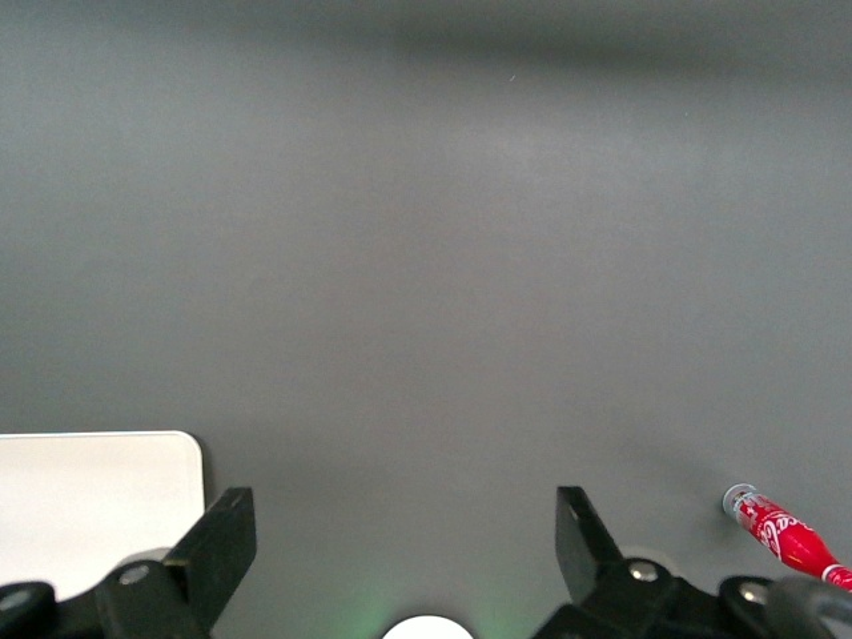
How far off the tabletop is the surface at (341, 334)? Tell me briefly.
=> The surface at (341, 334) is 0 cm above the tabletop.
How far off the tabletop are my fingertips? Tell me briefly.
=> The fingertips are 50 cm off the tabletop.
